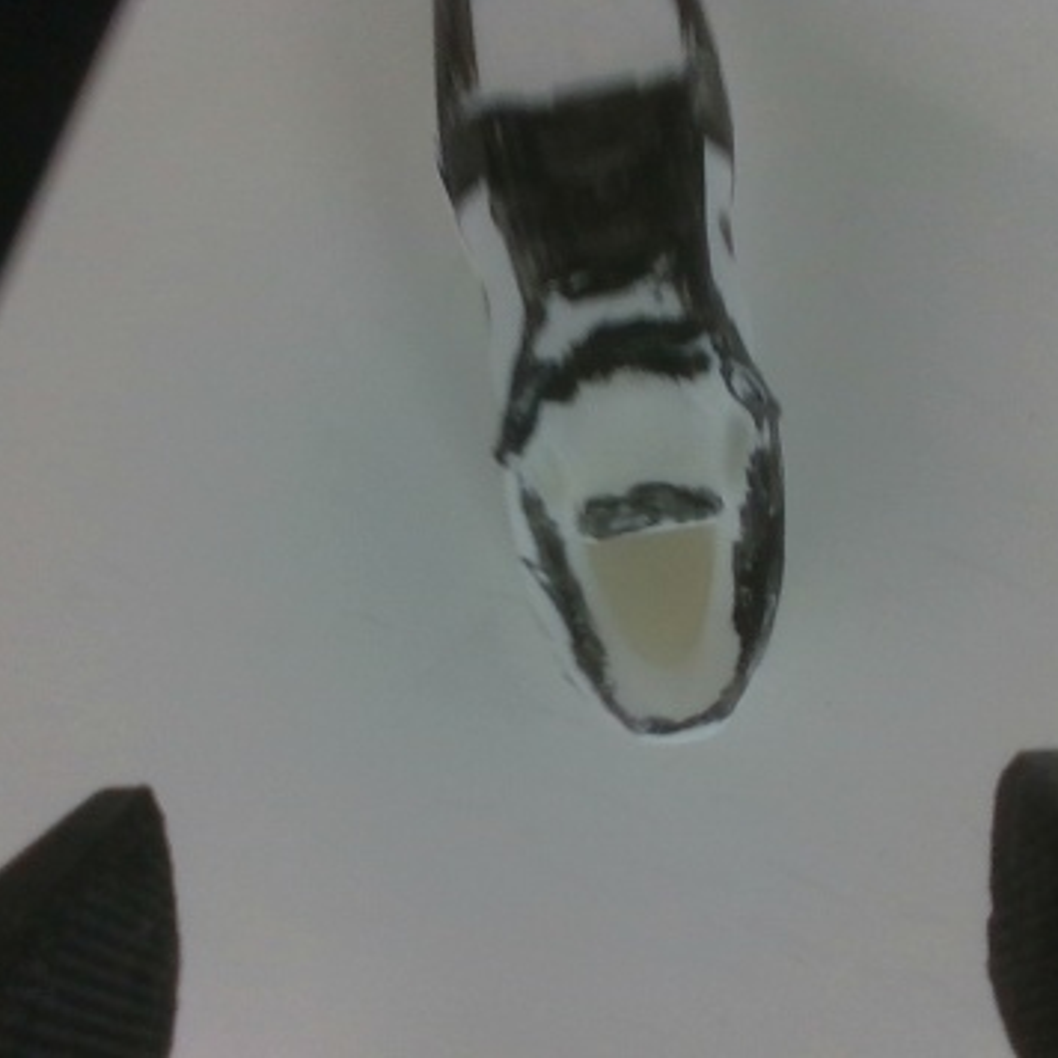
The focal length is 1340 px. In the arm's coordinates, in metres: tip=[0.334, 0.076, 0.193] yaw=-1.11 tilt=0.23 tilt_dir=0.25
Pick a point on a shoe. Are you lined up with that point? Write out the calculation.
Shoe: pixel (586, 150)
Going straight down, the gripper lands at: (544, 609)
Offset right in the image ≈ 0.009 m
Offset up in the image ≈ 0.077 m
Image right, in the arm's axes = (cos(yaw), sin(yaw)) = (cos(-1.11), sin(-1.11)) = (0.445, -0.896)
Image up, in the arm's axes = (-sin(yaw), cos(yaw)) = (0.896, 0.445)
Move = offset right * image right + offset up * image up = 0.009 * (0.445, -0.896) + 0.077 * (0.896, 0.445) = (0.073, 0.026) m
Goal = tip + move = (0.334, 0.076) + (0.073, 0.026) = (0.407, 0.102) m
Length of the move = sqrt(0.073^2 + 0.026^2) = 0.077 m
Lined up (within 0.02 m)? 0.077 >= 0.02, so no
